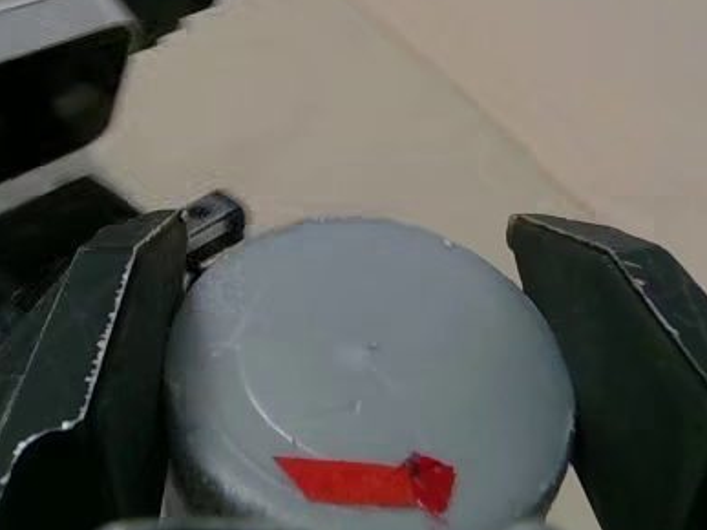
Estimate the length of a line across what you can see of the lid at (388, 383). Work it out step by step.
Real span ≈ 4.4 cm
Endpoints: (165, 383), (570, 383)
Apparent span = 570 − 165 = 405 px
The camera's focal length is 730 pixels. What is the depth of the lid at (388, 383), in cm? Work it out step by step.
Distance from the camera = focal length × real span / apparent span = 730 × 4.4 / 405 = 7.9 cm
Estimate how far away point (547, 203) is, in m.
0.39
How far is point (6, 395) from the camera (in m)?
0.06
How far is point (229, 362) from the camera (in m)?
0.08
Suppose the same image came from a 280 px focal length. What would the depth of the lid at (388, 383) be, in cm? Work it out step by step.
Distance from the camera = focal length × real span / apparent span = 280 × 4.4 / 405 = 3.0 cm
